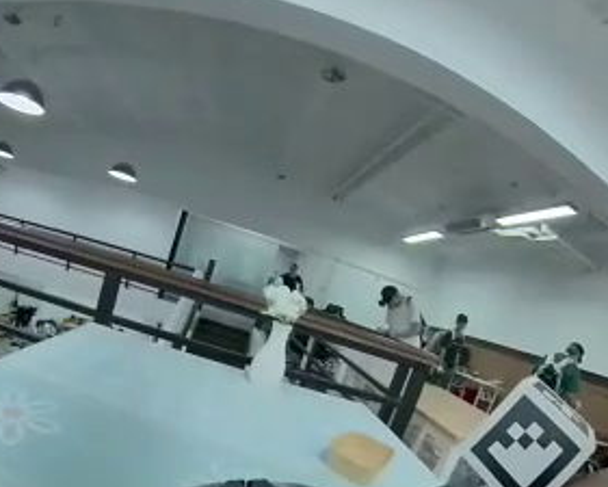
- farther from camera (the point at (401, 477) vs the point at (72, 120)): point at (72, 120)
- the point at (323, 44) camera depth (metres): 1.4
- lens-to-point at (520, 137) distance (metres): 1.5
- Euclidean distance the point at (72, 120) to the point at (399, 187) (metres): 6.2
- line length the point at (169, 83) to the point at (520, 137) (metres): 4.5
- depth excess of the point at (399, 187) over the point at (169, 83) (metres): 1.2
